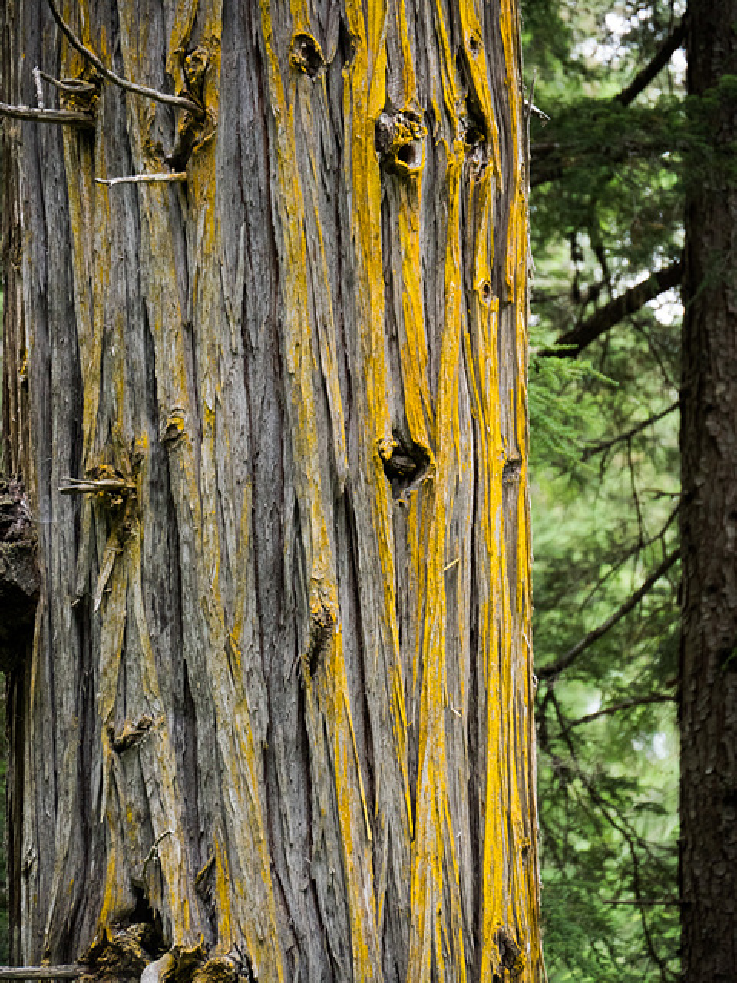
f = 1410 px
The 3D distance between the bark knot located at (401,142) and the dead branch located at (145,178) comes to 0.3 m.
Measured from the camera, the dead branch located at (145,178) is 1.5 m away.
